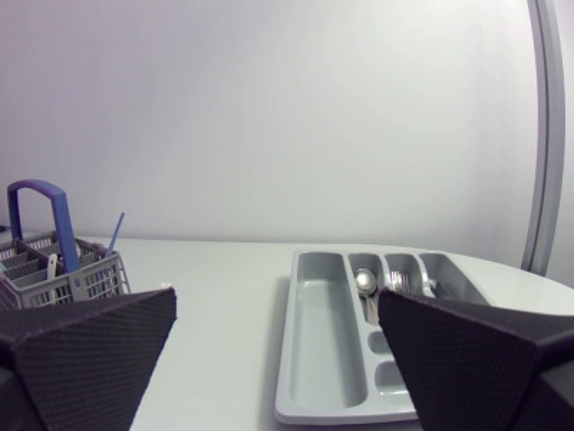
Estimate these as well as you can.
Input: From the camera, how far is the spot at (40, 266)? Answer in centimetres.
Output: 33 centimetres, roughly.
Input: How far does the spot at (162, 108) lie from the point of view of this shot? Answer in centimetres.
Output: Close to 75 centimetres.
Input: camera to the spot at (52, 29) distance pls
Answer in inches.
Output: Close to 27 inches.
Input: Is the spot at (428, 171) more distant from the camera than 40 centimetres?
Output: yes
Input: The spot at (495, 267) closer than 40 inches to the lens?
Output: yes
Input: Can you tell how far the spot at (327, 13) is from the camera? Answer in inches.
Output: Its depth is about 27 inches.
